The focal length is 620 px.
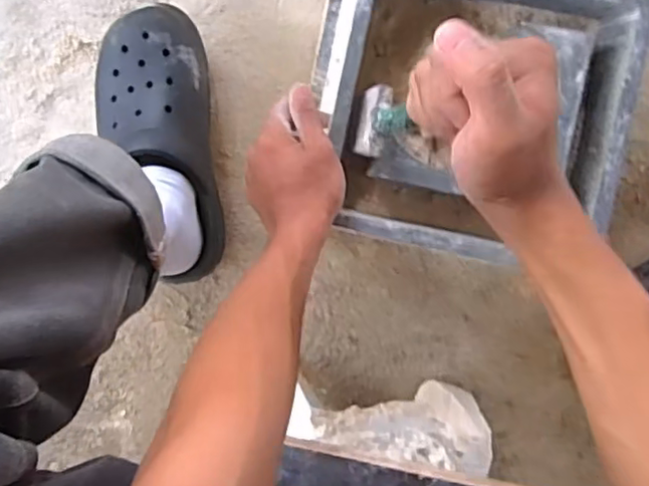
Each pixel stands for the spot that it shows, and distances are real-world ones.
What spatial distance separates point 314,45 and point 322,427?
37.0 cm

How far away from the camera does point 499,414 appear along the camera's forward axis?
0.727m

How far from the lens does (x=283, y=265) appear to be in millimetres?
409

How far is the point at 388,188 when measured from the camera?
55.7 cm

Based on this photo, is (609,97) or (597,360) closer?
(597,360)

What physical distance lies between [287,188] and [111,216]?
141mm

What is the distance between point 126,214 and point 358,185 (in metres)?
0.218

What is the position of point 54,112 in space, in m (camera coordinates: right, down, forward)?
(-0.293, -0.141, 0.615)

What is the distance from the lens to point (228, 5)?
611 mm

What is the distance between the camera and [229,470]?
0.273 m

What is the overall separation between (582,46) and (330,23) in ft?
0.720

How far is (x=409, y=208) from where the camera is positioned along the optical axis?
565mm

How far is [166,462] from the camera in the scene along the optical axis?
26.4 centimetres

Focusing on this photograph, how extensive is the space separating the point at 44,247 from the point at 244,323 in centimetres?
12.2

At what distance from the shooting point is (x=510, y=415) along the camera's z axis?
72.0 cm

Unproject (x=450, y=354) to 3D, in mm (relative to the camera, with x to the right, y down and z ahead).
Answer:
(121, 109, 701)

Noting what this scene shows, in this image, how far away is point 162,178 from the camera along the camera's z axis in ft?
1.697

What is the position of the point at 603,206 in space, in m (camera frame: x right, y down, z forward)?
(0.210, -0.035, 0.536)

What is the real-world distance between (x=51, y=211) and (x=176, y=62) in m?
0.253
